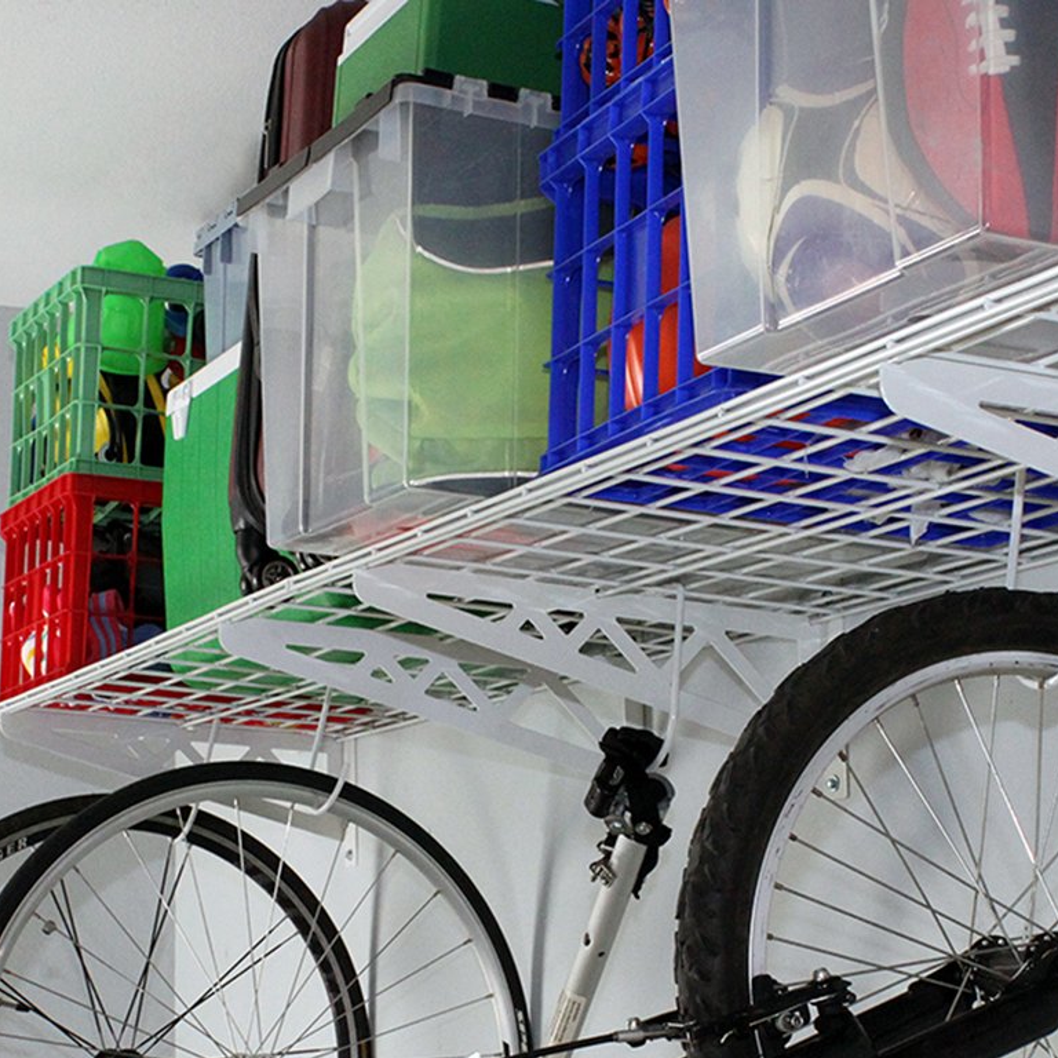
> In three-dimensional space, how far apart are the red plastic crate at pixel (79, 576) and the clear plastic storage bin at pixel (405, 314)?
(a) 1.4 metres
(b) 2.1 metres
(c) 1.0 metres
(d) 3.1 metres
c
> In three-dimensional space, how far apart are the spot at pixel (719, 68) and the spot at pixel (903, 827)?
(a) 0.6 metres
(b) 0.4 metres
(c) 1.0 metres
c
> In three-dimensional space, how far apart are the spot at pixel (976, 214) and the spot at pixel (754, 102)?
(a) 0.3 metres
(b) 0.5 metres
a
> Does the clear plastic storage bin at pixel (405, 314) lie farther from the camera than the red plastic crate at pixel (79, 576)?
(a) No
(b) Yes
a
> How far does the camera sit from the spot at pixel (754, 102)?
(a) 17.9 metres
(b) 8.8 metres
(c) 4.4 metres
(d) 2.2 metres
d
